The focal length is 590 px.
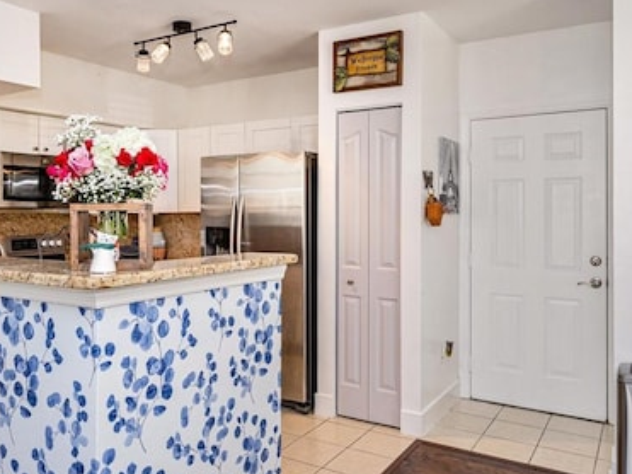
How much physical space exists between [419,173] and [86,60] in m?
2.80

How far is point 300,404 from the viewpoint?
413 cm

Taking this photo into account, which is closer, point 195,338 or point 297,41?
point 195,338

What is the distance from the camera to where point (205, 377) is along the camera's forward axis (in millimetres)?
1898

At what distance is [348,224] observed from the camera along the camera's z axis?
398cm

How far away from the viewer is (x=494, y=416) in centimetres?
409

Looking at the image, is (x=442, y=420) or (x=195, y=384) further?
(x=442, y=420)

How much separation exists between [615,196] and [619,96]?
1.62ft

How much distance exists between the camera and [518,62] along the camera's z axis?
163 inches

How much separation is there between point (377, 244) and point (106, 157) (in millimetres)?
2370

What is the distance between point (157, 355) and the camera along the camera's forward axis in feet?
5.59

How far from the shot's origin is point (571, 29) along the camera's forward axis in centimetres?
394

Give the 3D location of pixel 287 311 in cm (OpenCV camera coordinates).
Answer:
(-20, 51, 411)

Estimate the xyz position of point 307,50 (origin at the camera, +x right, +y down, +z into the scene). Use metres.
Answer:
(-0.07, -1.39, 4.35)

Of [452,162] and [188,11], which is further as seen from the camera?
[452,162]

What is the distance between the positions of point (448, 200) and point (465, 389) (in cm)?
143

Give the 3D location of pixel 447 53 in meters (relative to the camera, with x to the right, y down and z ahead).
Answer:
(0.89, -1.26, 4.08)

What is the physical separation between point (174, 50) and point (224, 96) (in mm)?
1151

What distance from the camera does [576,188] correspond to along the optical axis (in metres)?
4.03

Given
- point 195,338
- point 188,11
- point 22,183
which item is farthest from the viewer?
point 22,183

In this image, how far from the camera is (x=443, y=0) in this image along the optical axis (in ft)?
11.2

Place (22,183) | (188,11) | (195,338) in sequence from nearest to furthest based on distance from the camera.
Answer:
(195,338)
(188,11)
(22,183)

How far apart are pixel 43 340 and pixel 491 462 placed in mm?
2614
